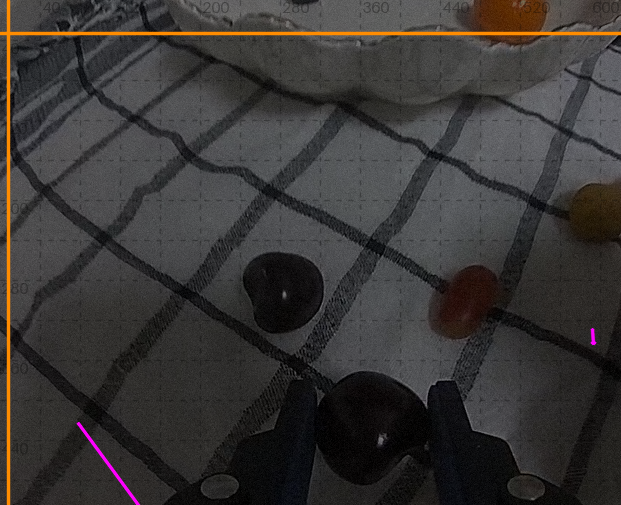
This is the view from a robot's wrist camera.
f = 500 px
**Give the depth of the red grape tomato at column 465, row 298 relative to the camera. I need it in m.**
Roughly 0.16 meters.

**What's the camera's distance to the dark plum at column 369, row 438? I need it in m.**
I'd say 0.11 meters.

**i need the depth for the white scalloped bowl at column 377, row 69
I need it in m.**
About 0.19 meters.

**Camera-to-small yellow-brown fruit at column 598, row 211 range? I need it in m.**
0.18 meters, roughly.

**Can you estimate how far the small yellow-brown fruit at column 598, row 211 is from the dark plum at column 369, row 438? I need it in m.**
Estimated: 0.14 meters.

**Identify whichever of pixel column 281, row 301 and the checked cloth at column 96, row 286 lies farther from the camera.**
Farther: the checked cloth at column 96, row 286

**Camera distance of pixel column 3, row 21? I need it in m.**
Around 0.30 meters.

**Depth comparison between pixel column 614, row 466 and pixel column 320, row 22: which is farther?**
I'd go with pixel column 320, row 22.

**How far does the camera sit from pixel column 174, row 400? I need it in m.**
That's 0.16 meters.

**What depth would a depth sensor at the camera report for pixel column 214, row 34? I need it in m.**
The depth is 0.20 meters.

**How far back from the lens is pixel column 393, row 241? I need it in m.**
Roughly 0.19 meters from the viewpoint.

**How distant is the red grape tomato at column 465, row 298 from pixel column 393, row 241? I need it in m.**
The distance is about 0.04 meters.

